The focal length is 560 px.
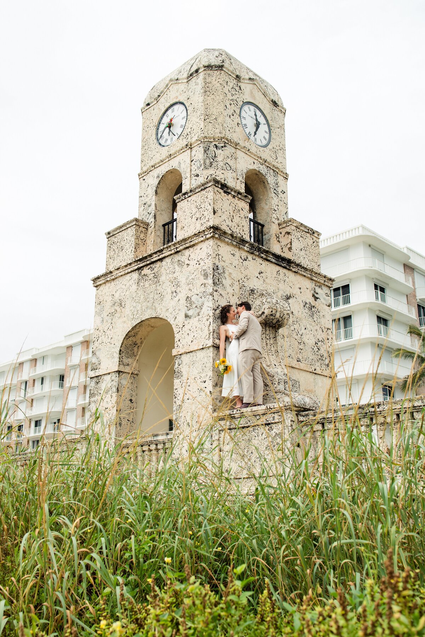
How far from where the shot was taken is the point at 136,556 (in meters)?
3.43

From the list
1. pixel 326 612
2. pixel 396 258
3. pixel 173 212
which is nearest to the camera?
pixel 326 612

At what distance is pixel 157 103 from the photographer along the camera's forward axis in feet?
38.3

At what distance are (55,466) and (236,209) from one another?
6.36 metres

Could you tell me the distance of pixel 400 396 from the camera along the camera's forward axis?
28672 mm

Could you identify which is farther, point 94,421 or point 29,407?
point 29,407

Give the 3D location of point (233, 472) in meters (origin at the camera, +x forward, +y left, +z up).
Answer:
(6.25, -0.24, -1.72)

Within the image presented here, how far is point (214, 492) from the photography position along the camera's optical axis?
13.0 feet

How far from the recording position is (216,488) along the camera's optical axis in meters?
3.84

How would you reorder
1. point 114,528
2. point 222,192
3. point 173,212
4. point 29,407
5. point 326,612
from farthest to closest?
point 29,407 → point 173,212 → point 222,192 → point 114,528 → point 326,612

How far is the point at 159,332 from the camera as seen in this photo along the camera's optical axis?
1083 centimetres

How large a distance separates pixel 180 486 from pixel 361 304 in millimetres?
26991

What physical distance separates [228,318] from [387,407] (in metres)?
4.67

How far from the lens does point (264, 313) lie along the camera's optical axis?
28.6 feet

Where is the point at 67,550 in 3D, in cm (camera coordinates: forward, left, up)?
(303, 78, -126)

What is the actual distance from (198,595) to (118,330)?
315 inches

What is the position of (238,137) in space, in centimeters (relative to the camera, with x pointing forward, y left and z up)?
(1062, -50, 344)

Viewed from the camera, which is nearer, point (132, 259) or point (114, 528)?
point (114, 528)

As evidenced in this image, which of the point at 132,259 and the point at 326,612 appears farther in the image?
the point at 132,259

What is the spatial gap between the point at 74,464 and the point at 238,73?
9278 millimetres

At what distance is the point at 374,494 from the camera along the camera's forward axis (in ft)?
10.1

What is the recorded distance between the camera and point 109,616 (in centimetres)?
275

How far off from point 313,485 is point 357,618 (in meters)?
0.99
